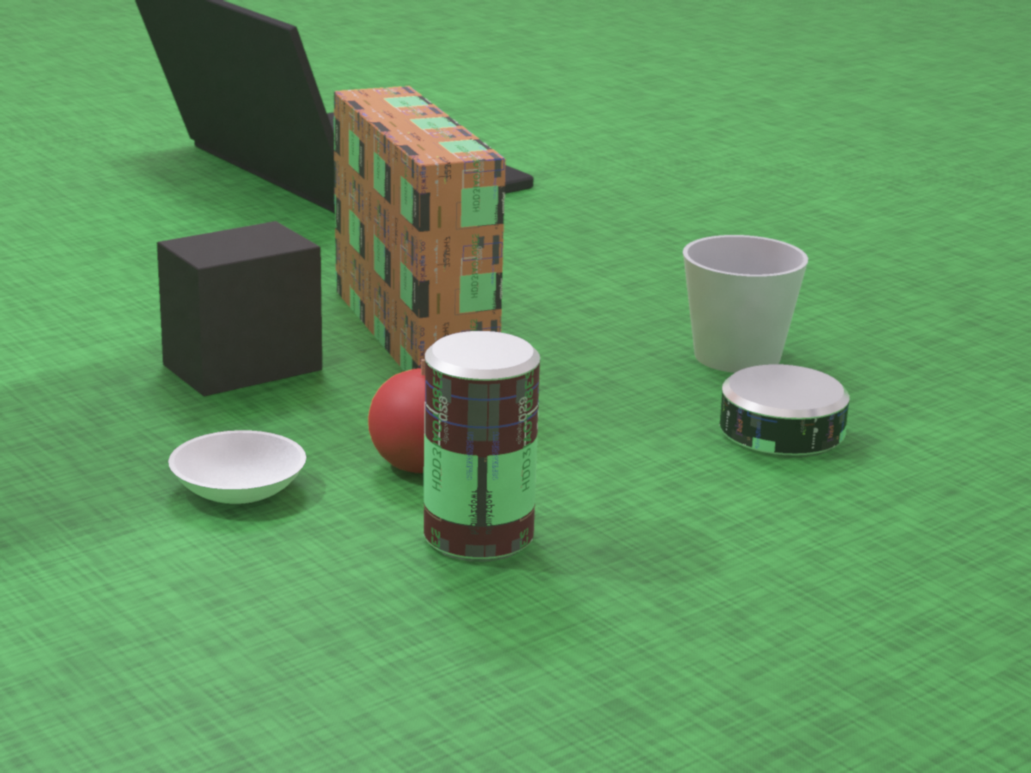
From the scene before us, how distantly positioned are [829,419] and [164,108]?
1022 millimetres

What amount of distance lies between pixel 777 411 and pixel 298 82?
22.96 inches

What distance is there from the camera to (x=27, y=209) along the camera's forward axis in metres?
1.676

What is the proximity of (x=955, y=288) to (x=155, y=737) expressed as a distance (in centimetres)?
87.1

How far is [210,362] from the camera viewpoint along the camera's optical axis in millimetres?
1297

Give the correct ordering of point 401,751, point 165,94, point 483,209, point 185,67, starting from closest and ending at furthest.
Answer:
1. point 401,751
2. point 483,209
3. point 185,67
4. point 165,94

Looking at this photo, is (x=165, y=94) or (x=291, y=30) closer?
(x=291, y=30)

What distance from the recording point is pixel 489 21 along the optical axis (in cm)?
245.5

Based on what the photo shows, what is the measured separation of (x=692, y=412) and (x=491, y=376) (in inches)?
11.46

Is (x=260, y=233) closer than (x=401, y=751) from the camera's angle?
No

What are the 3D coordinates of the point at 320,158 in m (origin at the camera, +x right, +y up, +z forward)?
(-0.171, 0.201, 1.646)

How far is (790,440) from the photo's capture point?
1.229 m

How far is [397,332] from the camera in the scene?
1359 millimetres

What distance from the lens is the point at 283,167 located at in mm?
1723

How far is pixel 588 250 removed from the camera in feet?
5.300

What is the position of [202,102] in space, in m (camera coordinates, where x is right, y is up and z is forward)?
(-0.300, 0.272, 1.795)

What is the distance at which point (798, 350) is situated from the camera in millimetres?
1414
